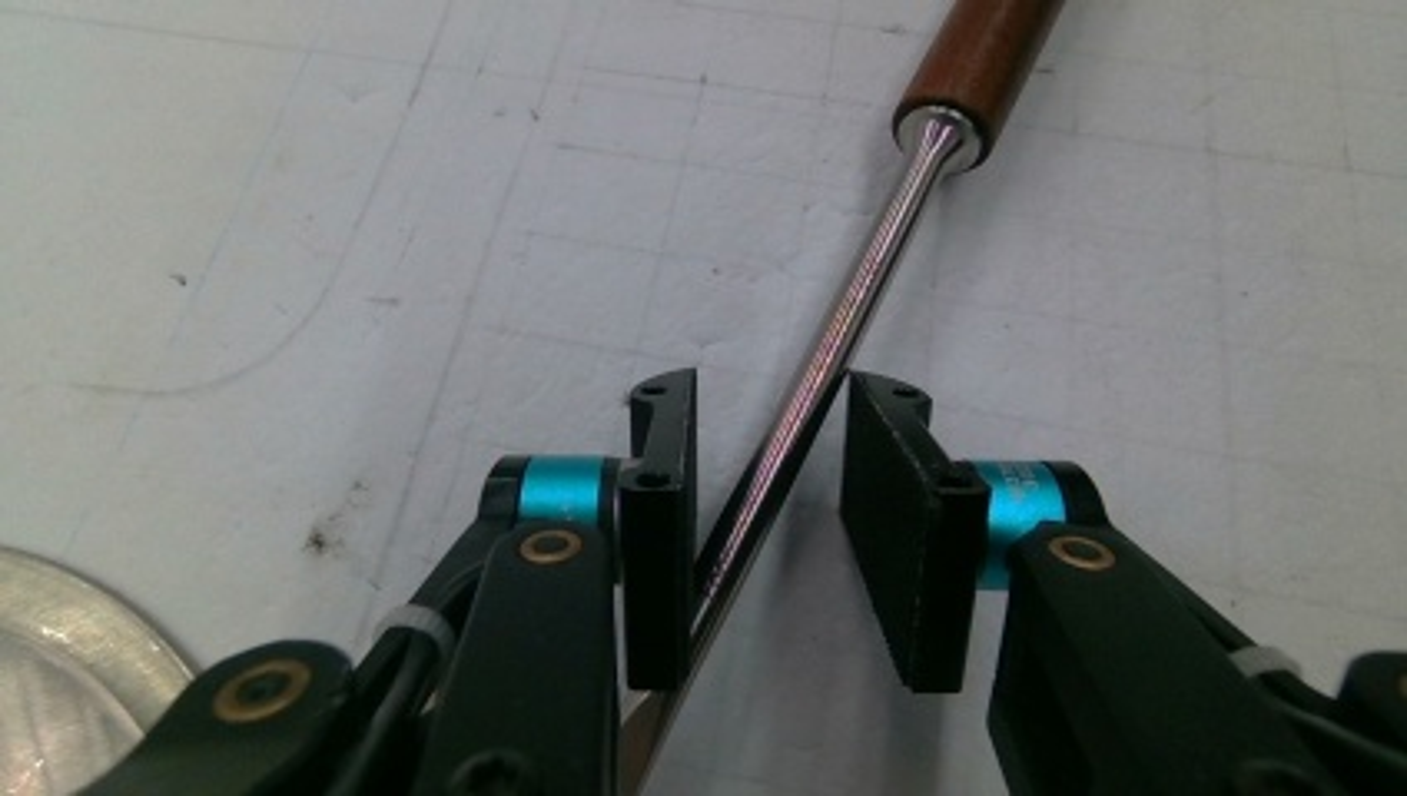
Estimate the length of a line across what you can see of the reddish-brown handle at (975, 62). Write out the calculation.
Real size ≈ 1.6 cm
Edges: (933, 42), (1019, 84)
Size in pixels = √((1019 - 933)² + (84 - 42)²) = 96 px
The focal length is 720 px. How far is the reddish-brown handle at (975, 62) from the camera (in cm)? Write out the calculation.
Depth = focal length × real size / size in pixels = 720 × 1.6 / 96 = 12.0 cm
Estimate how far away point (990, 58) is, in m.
0.118
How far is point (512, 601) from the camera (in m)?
0.060
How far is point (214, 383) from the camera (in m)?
0.121
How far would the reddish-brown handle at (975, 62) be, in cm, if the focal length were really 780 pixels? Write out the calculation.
Depth = focal length × real size / size in pixels = 780 × 1.6 / 96 = 13.0 cm
